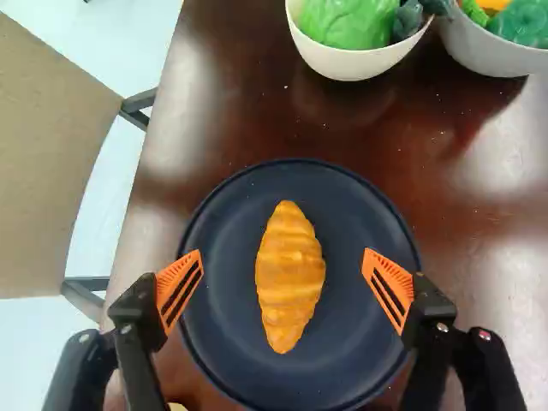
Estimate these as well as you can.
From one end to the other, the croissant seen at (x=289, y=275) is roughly 140 millimeters.
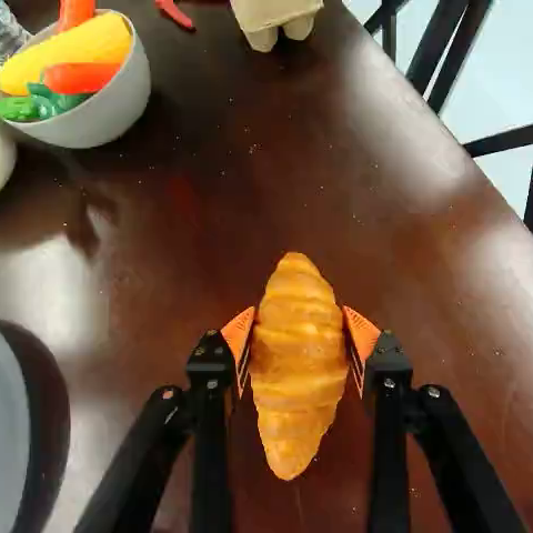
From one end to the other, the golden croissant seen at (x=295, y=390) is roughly 132 millimeters.
